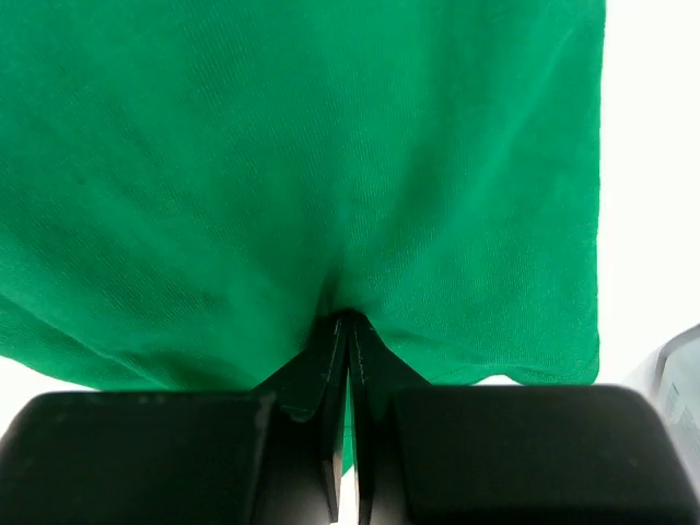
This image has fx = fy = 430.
### The point at (257, 203) — depth? Use inches. Round it.
5

### In this image, is the point at (431, 48) over 8 in away from the camera?
no

### The point at (420, 26) — depth? Use inches. Round it.
4

### From where this photo was taken, how far away is the point at (482, 295)? Use inches. Round it.
6

### The point at (416, 235) is how far from the camera? Use inches. Round it.
5

### How far does the point at (389, 267) lie from the point of view of this shot? Use inches. Round it.
5

### So how far away from us is the point at (535, 113) in this picture? Use inches. Round it.
5

